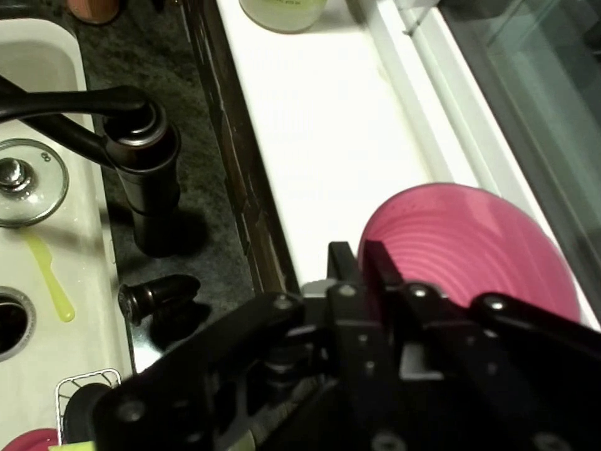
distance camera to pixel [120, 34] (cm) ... 61.9
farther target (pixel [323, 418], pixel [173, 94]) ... pixel [173, 94]
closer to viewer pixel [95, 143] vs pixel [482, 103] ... pixel [482, 103]
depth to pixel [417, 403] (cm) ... 9.0
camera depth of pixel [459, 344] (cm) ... 10.0
